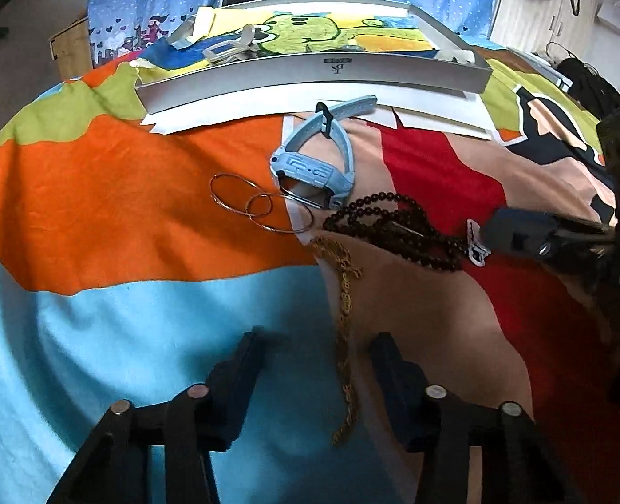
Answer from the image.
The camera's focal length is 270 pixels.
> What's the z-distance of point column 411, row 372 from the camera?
8.2 centimeters
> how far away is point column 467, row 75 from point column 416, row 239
18.7 centimeters
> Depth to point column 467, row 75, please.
18.9 centimeters
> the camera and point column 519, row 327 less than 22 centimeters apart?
yes
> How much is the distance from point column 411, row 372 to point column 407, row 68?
23.7 centimeters
